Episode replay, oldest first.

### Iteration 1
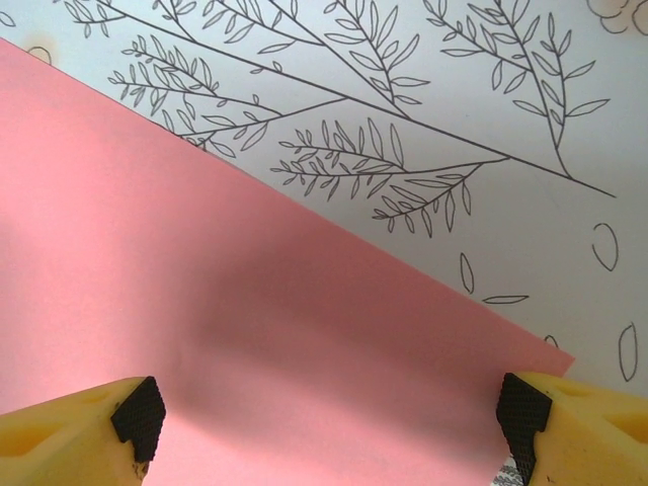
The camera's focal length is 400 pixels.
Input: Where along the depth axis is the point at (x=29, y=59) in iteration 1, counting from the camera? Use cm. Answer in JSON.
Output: {"value_cm": 10.7}

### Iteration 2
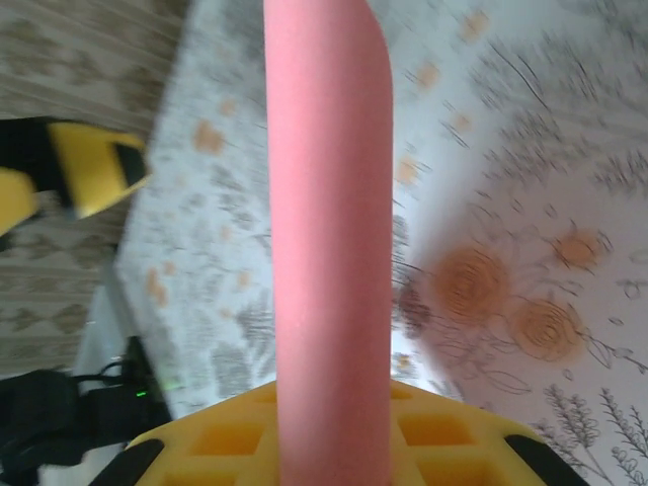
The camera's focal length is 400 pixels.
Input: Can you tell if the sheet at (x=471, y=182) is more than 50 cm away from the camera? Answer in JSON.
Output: {"value": false}

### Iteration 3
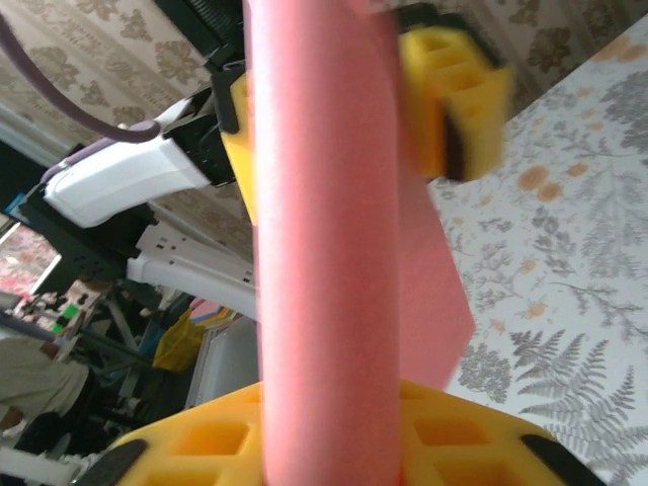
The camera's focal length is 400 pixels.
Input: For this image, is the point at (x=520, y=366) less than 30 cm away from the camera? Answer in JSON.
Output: {"value": false}
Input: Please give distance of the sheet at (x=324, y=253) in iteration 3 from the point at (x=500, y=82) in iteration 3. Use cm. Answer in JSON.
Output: {"value_cm": 10.8}
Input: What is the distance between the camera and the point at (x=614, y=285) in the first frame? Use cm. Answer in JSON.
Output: {"value_cm": 8.8}
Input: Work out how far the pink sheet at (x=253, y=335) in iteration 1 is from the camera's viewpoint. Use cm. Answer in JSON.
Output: {"value_cm": 10.1}
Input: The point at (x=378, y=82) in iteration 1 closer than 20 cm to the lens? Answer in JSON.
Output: {"value": true}
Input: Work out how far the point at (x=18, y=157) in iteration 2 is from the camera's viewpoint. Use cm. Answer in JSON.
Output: {"value_cm": 22.4}
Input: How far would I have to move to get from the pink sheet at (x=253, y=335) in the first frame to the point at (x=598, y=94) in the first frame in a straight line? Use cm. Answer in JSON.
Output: {"value_cm": 9.8}
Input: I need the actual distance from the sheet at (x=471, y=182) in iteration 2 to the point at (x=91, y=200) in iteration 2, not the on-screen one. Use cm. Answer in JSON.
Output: {"value_cm": 21.9}
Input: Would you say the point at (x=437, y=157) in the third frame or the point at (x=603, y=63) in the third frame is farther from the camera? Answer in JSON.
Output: {"value": "point at (x=603, y=63) in the third frame"}
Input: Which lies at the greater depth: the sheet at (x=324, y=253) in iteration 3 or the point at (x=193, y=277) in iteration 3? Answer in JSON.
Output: {"value": "point at (x=193, y=277) in iteration 3"}
